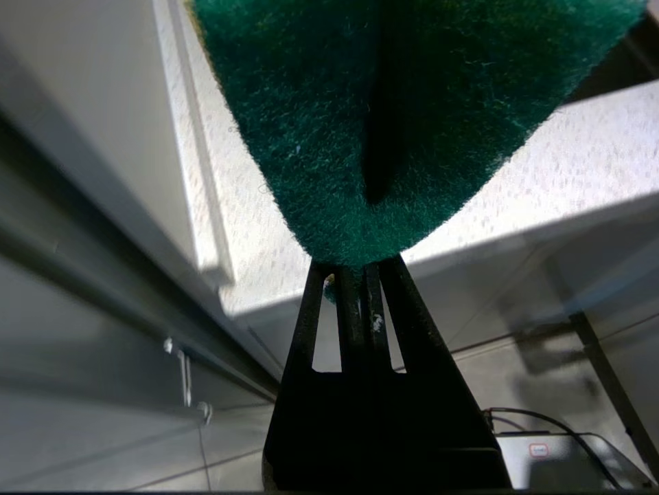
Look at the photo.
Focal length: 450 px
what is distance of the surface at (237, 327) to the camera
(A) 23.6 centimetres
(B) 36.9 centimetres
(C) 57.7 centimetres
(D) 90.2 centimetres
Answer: (B)
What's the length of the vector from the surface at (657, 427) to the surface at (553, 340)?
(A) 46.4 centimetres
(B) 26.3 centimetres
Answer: (B)
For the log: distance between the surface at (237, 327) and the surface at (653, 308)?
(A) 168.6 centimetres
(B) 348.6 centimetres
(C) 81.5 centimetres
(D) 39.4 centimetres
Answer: (C)
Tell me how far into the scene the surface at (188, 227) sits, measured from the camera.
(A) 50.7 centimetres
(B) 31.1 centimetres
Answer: (B)
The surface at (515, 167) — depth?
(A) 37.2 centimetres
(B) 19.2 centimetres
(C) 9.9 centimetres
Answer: (A)
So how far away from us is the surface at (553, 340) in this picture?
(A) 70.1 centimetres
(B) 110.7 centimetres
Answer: (B)
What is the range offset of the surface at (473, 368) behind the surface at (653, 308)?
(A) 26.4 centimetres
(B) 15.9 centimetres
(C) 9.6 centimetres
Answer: (A)
